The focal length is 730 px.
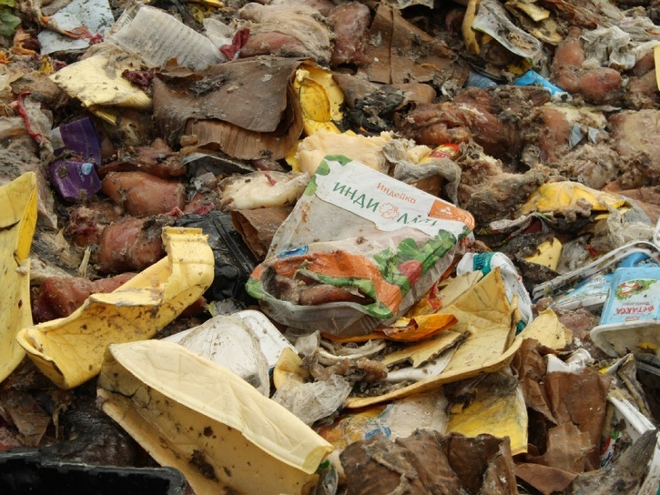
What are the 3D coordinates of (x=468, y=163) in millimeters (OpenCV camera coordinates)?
(673, -410, 3584)

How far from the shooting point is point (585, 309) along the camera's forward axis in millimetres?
2951

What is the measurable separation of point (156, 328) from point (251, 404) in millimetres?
620

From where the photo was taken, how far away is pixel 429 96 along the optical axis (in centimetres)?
419

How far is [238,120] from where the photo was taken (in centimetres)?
351

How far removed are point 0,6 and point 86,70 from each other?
1.00 m

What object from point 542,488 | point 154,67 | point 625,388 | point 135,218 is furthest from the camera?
point 154,67

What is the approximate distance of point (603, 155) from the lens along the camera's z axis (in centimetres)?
392

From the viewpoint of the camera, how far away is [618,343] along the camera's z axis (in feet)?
8.73

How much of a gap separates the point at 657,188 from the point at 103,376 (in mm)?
3038

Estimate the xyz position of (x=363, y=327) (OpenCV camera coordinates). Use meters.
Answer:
(0.12, 0.28, 2.57)

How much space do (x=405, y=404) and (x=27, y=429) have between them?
112cm

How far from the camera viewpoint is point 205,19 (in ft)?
14.3

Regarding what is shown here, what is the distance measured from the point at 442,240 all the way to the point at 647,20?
134 inches

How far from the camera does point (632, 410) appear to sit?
2314 mm

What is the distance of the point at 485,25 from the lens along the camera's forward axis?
453cm

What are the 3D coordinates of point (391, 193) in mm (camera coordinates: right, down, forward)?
(248, -217, 2947)

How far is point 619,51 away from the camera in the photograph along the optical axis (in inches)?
182

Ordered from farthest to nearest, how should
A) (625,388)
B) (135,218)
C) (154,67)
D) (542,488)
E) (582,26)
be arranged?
(582,26) → (154,67) → (135,218) → (625,388) → (542,488)

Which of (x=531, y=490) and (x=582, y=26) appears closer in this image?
(x=531, y=490)

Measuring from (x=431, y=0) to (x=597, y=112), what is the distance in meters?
1.25

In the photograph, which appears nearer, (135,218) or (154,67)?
(135,218)
